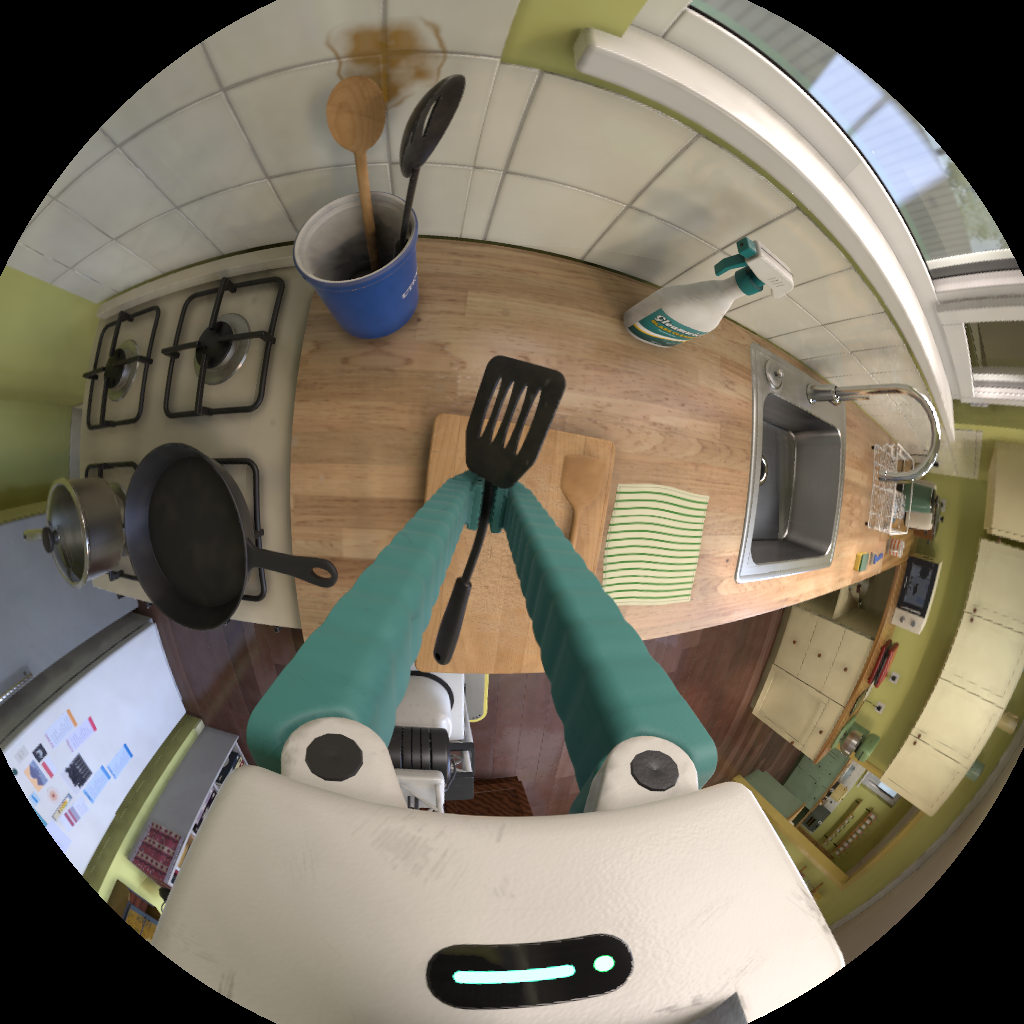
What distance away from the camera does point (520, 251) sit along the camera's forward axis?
402 mm

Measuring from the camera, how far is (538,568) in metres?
0.145

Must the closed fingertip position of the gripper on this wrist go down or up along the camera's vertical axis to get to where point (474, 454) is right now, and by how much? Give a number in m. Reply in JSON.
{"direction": "up", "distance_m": 0.037}

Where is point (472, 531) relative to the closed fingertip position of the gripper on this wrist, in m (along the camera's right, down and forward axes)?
(-0.028, 0.035, 0.127)

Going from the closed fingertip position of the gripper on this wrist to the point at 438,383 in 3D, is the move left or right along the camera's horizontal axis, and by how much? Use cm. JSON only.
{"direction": "left", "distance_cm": 7.3}

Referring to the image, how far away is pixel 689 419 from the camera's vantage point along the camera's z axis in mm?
503

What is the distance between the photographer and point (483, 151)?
207 millimetres

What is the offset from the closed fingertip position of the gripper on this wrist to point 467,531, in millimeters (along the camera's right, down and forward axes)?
(-34, 35, 125)

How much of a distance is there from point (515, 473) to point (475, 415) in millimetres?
63

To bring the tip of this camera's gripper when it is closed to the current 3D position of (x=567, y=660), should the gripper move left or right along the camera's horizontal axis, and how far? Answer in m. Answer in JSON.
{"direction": "right", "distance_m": 0.039}

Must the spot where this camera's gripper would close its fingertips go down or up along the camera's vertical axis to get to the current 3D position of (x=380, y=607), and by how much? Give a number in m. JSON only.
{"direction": "down", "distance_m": 0.037}

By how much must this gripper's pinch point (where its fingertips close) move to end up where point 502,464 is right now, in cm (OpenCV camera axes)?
(1.5, -2.6, -3.9)

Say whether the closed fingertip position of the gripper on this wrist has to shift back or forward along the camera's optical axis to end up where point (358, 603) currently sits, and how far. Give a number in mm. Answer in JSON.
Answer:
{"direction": "back", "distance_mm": 215}

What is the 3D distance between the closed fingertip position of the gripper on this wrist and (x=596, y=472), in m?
0.200

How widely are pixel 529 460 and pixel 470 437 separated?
0.061 m

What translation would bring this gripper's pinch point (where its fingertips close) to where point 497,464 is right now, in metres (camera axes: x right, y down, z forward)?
(0.011, -0.027, -0.037)

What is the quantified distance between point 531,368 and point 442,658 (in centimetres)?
30.9

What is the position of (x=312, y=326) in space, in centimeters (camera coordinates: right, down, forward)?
(-27.1, -25.2, 35.9)

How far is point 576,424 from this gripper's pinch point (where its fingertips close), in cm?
22.5

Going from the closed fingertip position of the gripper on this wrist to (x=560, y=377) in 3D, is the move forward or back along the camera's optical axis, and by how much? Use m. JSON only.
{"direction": "back", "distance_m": 0.073}
